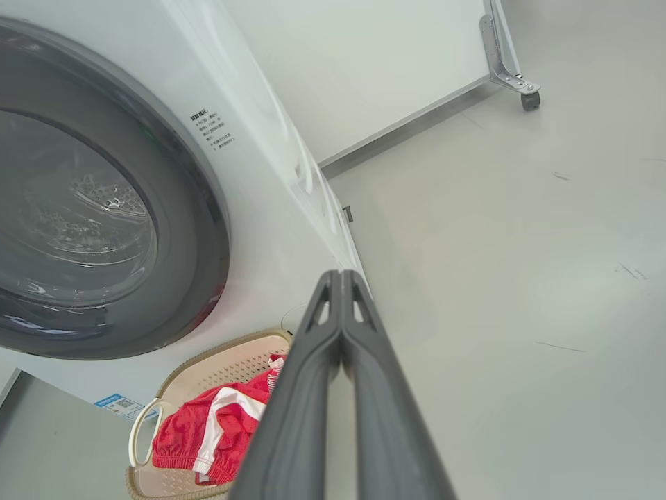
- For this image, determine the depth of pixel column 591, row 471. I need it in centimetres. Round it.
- roughly 36 centimetres
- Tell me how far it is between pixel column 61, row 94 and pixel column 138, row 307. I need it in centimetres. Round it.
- roughly 29 centimetres
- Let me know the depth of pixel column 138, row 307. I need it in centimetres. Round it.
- roughly 49 centimetres
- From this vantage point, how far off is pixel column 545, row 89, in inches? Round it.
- roughly 38 inches
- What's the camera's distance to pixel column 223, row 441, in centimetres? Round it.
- roughly 46 centimetres
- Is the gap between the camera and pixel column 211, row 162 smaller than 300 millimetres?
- no
